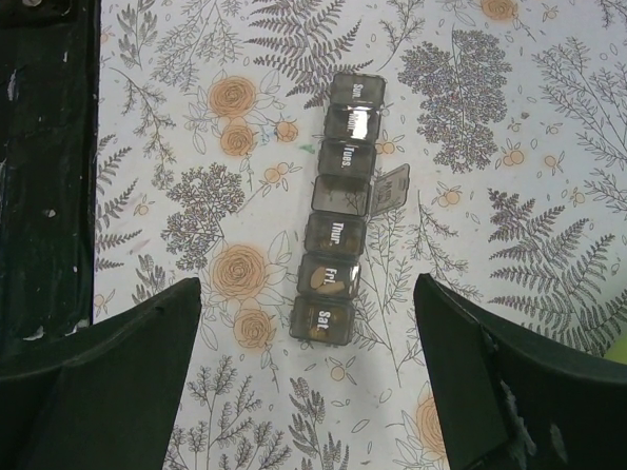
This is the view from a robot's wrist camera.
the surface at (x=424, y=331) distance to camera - 141 mm.
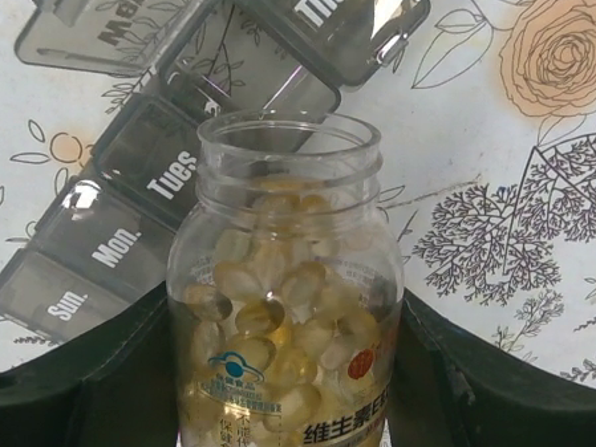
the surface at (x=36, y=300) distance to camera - 149 mm.
